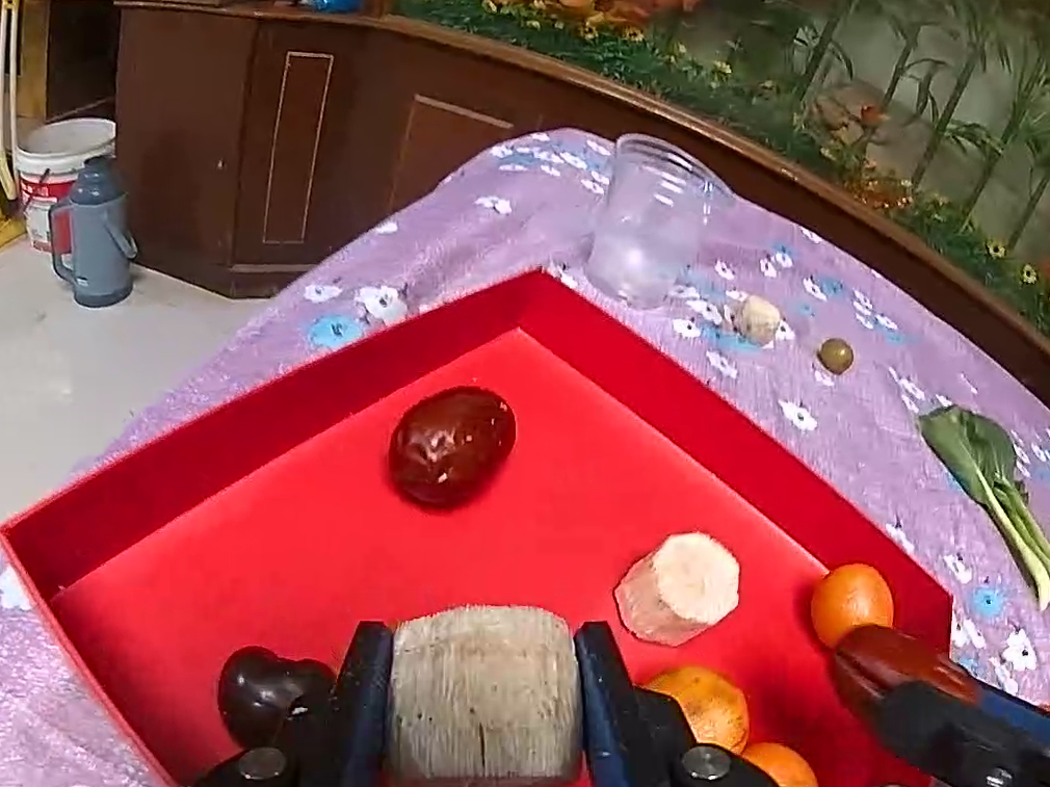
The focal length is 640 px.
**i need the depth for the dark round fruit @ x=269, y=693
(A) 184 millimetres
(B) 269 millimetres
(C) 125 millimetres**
C

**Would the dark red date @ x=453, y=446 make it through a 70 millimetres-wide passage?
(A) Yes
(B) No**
A

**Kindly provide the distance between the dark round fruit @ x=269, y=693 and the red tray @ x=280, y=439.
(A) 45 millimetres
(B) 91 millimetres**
B

